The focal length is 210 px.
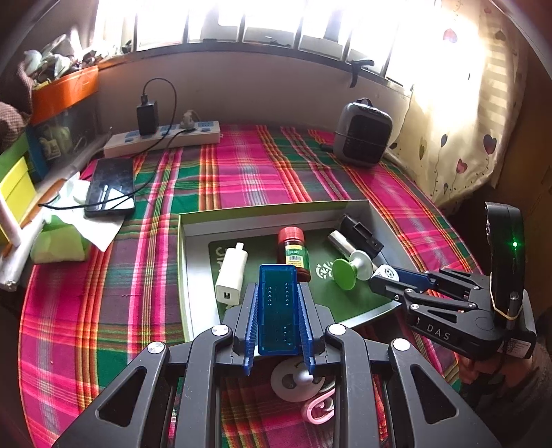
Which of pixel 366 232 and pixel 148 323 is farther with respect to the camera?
pixel 366 232

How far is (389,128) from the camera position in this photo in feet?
1.157

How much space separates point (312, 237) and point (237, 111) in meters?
0.413

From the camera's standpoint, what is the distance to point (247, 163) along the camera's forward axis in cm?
34.7

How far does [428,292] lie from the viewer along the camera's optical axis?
0.222 m

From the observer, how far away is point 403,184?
419mm

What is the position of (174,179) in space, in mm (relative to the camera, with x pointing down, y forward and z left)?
(-85, 291, 154)

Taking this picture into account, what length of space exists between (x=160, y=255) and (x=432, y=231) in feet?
1.414

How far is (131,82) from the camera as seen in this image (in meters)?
0.338

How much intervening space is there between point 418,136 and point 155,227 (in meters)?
0.720

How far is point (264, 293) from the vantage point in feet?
0.379

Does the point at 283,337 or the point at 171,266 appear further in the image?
the point at 171,266

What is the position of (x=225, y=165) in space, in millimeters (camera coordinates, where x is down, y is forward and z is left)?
(-114, 333, 82)

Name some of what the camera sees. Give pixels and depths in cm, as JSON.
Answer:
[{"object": "white disc", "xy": [293, 383], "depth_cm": 12.8}, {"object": "plaid cloth", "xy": [259, 172], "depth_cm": 33.1}, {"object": "green tray", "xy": [193, 227], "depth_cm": 21.6}, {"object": "blue case", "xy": [278, 307], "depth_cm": 11.1}, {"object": "white-capped jar", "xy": [385, 272], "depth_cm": 19.3}]

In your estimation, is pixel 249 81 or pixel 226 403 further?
pixel 249 81

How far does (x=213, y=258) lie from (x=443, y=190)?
2.124 ft

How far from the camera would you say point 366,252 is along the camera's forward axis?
0.235 metres

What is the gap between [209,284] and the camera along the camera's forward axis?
7.48 inches
